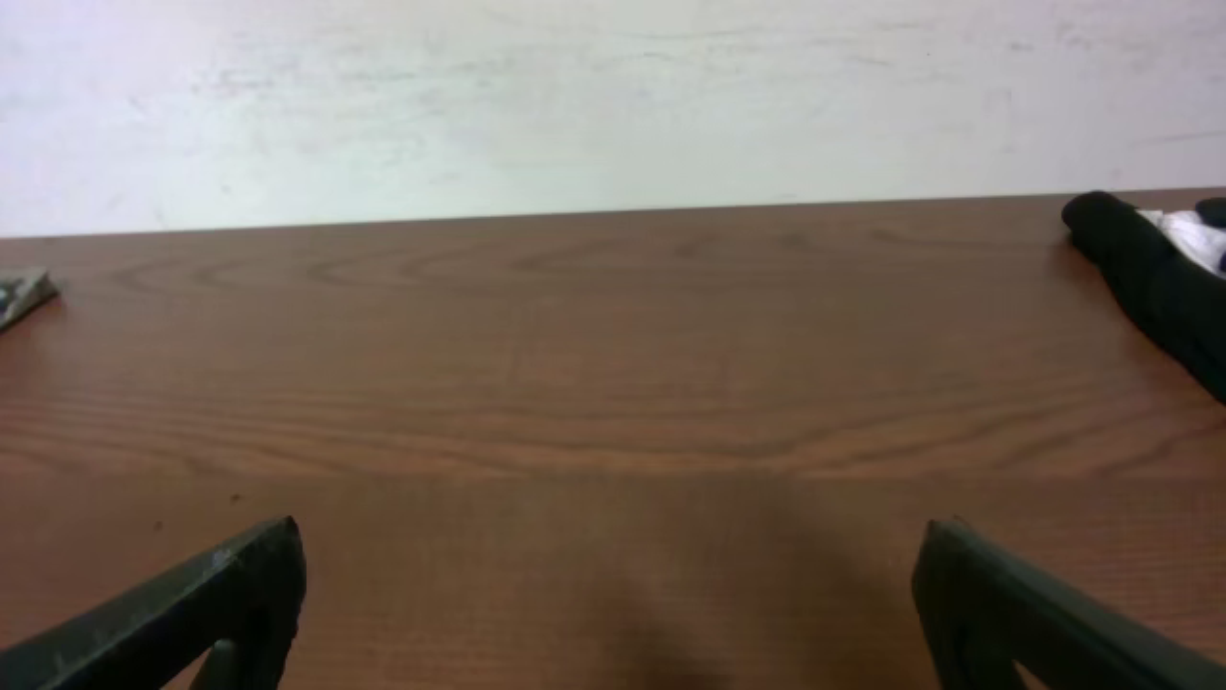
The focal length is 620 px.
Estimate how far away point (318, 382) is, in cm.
41.6
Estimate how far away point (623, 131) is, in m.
0.567
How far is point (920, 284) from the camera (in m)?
0.461
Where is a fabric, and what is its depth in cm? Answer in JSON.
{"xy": [1169, 294], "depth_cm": 38.6}
